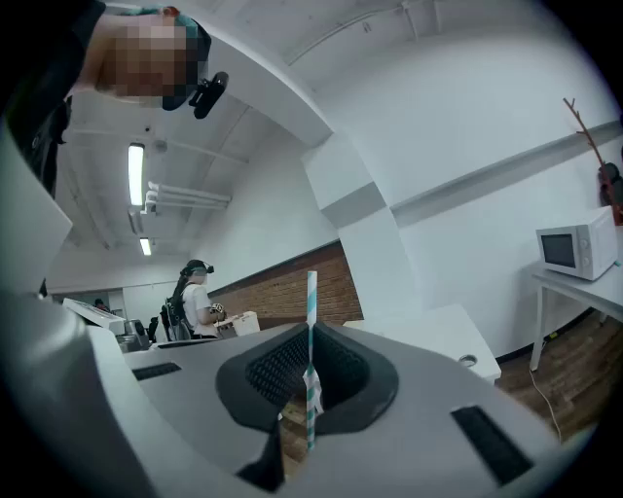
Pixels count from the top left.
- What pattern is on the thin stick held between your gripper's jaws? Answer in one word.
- Striped
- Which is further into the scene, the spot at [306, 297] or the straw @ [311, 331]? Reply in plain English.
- The spot at [306, 297] lies farther out.
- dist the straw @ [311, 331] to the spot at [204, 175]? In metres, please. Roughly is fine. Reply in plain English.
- It's about 2.8 m.
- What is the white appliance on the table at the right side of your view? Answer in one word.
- Microwave
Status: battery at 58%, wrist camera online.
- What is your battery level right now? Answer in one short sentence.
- My battery is at 58%.
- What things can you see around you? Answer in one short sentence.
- I can see a straw in my gripper, a microwave on a white table, two people wearing caps, ceiling lights and a brick wall section.
